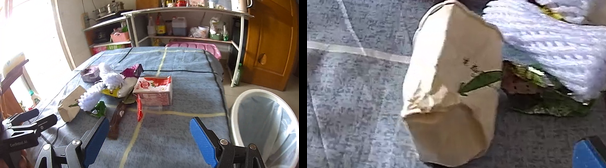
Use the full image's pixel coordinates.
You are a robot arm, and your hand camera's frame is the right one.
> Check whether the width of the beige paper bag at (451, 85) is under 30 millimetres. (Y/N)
N.
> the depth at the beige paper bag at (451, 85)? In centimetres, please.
Around 16.8 centimetres.
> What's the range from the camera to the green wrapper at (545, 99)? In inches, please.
Around 7.8 inches.
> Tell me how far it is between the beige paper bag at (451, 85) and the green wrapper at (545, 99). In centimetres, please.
Around 6.9 centimetres.
